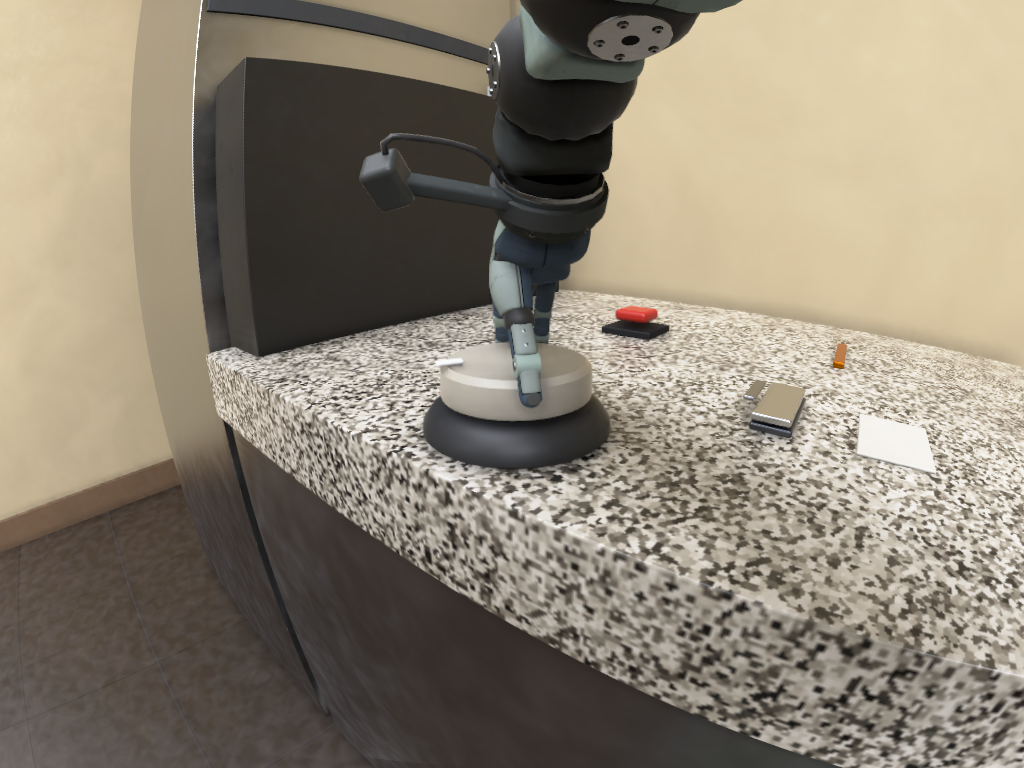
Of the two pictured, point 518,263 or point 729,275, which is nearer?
point 518,263

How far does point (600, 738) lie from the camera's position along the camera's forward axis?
27.7cm

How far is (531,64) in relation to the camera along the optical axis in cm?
16.3

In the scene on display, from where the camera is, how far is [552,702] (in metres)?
0.299

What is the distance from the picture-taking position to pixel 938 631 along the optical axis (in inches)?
4.99

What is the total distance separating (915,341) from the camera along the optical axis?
0.639 metres

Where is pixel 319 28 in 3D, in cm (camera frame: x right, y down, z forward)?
(-31.5, -58.2, 60.7)

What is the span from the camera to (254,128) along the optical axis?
18.61 inches

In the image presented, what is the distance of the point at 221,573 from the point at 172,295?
0.904 metres

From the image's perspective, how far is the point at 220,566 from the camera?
116.9cm

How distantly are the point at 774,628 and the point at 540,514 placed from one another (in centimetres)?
12.6

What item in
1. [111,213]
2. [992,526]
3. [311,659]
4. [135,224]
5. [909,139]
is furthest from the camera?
[111,213]

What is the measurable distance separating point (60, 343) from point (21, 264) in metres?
0.368

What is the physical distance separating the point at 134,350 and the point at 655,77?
6.895ft

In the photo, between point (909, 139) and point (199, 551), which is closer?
point (909, 139)

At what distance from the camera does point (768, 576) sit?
0.596 feet

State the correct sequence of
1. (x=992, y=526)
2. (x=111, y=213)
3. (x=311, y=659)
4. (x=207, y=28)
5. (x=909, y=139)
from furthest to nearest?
(x=111, y=213)
(x=311, y=659)
(x=909, y=139)
(x=207, y=28)
(x=992, y=526)

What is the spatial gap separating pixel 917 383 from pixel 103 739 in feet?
5.586

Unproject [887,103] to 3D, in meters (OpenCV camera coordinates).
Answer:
(0.635, -0.474, 0.554)

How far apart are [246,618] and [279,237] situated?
1.170 metres

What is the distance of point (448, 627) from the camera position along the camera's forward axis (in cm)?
35.8

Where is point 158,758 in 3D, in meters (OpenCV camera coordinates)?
(-0.806, 0.854, 0.665)

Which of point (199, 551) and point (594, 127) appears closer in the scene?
point (594, 127)
